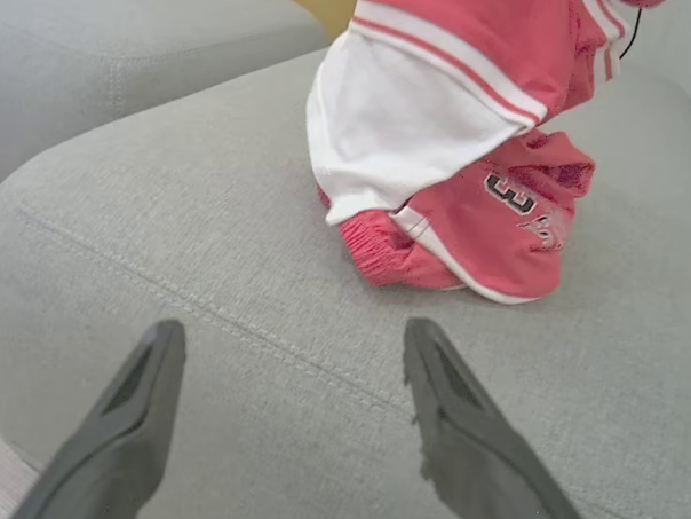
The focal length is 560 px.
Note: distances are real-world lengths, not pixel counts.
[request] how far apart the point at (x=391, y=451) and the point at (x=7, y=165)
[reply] 69.6 centimetres.
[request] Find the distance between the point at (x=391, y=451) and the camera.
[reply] 29.0 centimetres.
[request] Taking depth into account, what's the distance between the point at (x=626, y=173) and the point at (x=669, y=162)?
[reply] 10.8 centimetres.
